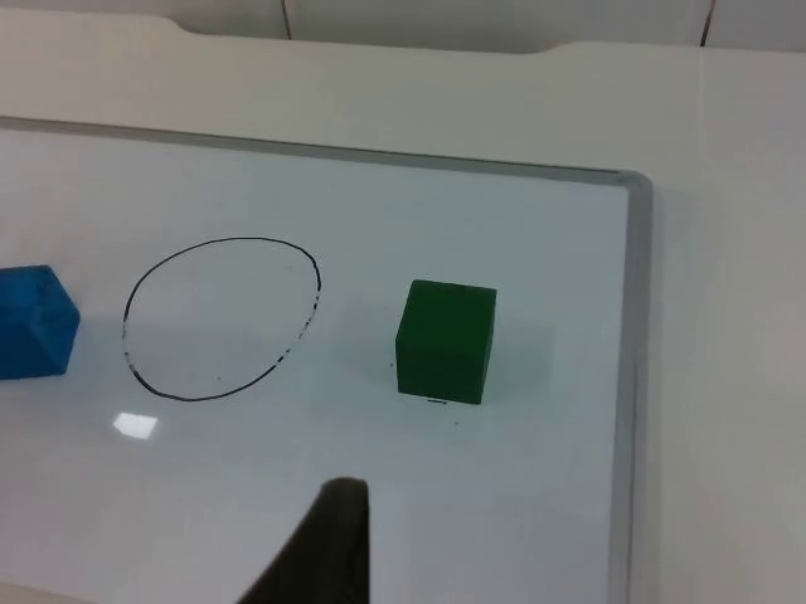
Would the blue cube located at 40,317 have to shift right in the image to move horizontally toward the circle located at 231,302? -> Yes
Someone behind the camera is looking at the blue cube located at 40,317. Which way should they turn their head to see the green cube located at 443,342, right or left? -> Right
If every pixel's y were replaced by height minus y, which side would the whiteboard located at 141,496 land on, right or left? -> Left
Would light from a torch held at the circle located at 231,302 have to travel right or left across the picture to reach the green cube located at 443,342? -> Right
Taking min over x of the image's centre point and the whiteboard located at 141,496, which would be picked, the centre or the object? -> The object
